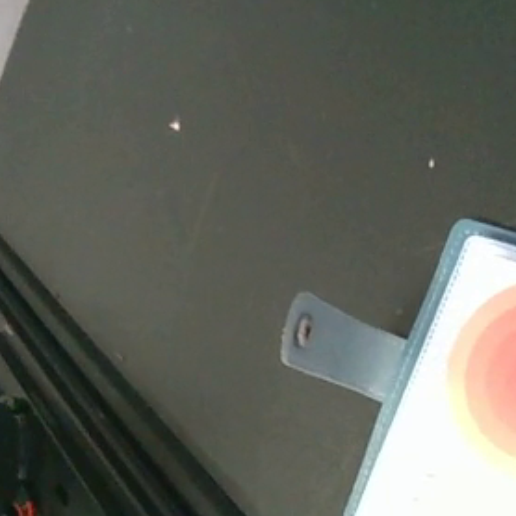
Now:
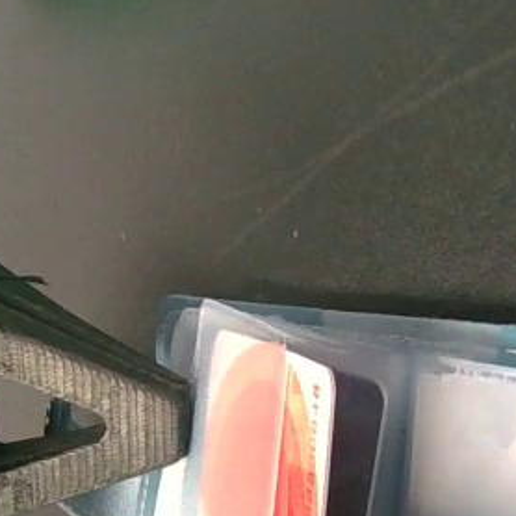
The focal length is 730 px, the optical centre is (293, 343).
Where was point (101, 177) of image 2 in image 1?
[405, 108]
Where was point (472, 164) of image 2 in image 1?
out of view
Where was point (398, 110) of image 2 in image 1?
out of view
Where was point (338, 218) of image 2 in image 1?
out of view
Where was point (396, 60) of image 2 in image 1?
out of view
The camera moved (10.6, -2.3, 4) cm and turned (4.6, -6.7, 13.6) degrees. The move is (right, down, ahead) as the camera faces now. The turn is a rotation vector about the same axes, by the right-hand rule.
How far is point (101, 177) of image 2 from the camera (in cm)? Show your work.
In image 1: (405, 108)
Lens distortion: small
Corrected for the turn = (405, 108) rotated by (-4.6, 6.7, -13.6) degrees = (438, 137)
Shift in x = 438 − 101 = 337 px
Pixels from centre = 438 − 293 = 145 px
Depth = (focal length × move right − pixels from centre × move ahead) ÷ shift = (730 × 10.6 − 145 × 4) ÷ 337 = (7738 − 580) ÷ 337 = 7158 ÷ 337 = 21.2 cm
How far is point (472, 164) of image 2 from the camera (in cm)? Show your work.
In image 1: out of view, so can't triangulate
Depth ≈ 10.4 cm
